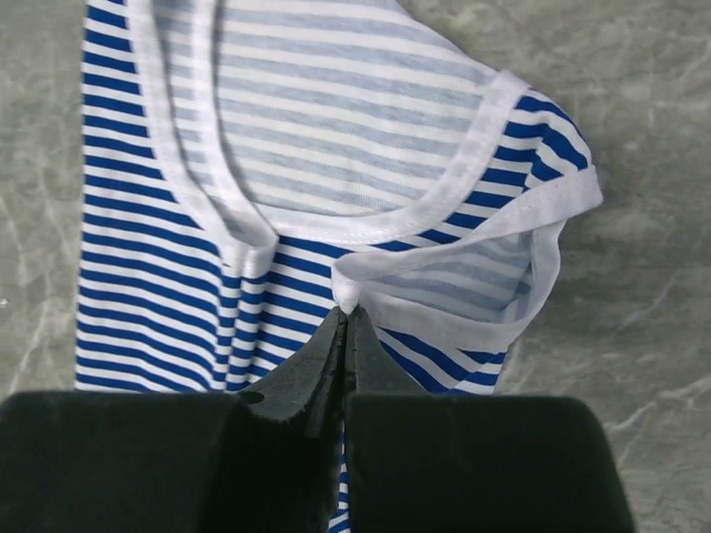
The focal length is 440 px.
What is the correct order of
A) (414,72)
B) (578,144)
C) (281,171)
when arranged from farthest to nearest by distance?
1. (281,171)
2. (414,72)
3. (578,144)

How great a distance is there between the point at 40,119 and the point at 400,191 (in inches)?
7.85

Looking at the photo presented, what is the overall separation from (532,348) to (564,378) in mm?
18

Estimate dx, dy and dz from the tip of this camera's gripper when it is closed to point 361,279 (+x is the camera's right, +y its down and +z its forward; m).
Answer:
(0.004, -0.012, 0.026)

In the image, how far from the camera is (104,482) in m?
0.030

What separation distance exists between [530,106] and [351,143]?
0.234 feet

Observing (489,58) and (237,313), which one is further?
(237,313)

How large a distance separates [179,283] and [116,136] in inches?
2.99

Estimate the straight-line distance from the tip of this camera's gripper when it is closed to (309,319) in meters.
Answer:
0.054

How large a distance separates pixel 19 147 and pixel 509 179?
257mm

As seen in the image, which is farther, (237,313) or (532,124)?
(237,313)

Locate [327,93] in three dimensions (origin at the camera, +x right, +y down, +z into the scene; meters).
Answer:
(-0.016, -0.072, 0.184)

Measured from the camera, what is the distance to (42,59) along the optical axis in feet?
0.735

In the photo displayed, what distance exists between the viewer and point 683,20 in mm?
148

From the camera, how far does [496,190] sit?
0.166m

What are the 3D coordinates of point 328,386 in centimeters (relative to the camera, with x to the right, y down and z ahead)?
(-0.7, 2.3, 8.3)

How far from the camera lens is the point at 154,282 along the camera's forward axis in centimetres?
21.9

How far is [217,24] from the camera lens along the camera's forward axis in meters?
0.195

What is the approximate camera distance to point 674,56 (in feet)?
0.494

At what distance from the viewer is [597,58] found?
157 mm

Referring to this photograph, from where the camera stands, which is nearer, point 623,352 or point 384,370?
point 384,370

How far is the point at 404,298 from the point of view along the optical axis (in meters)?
0.176

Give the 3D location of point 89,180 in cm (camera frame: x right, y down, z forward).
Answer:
(-13.5, -4.1, 21.2)

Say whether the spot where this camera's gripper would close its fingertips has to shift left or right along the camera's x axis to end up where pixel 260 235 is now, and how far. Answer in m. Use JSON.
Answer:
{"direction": "left", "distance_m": 0.041}

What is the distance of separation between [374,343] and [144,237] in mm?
157

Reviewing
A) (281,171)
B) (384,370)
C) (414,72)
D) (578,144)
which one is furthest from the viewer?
(281,171)

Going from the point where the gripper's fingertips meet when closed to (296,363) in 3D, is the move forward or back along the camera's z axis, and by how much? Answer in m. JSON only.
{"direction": "back", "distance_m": 0.054}
